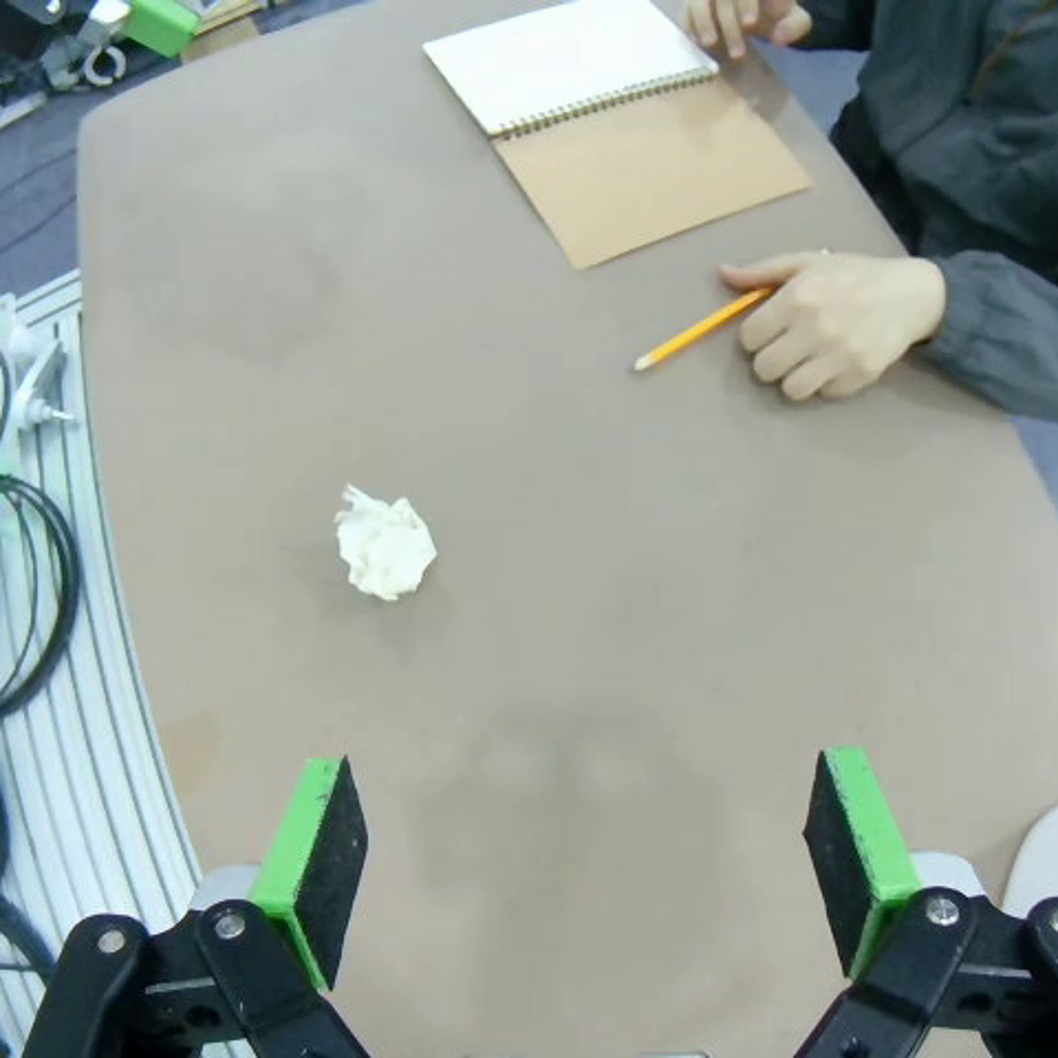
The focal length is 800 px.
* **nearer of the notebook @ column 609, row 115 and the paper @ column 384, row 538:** the paper
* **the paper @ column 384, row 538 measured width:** 5 centimeters
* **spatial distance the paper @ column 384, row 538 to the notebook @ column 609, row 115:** 38 centimeters
